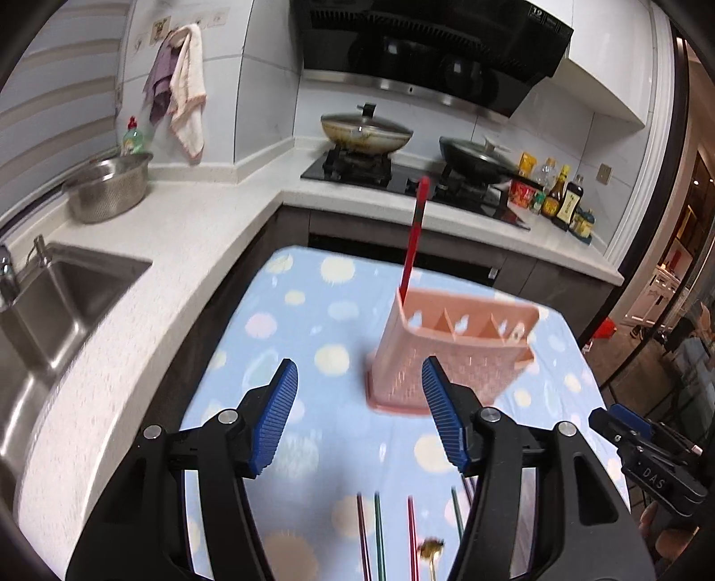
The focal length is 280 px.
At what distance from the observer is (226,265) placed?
0.41 m

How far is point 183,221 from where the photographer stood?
0.46 metres

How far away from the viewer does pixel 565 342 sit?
0.46m

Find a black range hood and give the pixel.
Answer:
(429,48)

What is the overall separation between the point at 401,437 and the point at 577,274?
2.972ft

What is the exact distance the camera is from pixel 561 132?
91.5cm

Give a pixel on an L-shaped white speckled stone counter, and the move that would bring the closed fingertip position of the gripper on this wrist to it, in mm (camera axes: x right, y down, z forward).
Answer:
(192, 223), offset (-321, -164, 323)

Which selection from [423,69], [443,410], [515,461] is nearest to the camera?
[515,461]

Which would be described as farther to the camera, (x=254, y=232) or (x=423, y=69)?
(x=423, y=69)

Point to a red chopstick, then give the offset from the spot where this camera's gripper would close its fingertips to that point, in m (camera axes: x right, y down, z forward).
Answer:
[413, 237], offset (0.048, -0.081, 0.102)

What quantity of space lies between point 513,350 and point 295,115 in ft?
3.97

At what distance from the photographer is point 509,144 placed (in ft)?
3.32

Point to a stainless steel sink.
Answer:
[57, 304]

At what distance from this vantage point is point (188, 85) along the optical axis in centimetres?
42.9

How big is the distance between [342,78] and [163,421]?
1.20m

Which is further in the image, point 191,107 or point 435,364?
point 191,107

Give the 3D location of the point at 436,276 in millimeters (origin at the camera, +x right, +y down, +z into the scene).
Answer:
(150, -26, 510)

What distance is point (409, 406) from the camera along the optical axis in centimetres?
30.1

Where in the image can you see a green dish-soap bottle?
(133, 141)

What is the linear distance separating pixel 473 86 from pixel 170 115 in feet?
3.46

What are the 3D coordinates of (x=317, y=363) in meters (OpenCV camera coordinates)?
(-0.052, 0.094, 0.341)

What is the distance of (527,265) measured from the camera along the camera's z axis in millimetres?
756

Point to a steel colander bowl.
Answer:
[110,185]
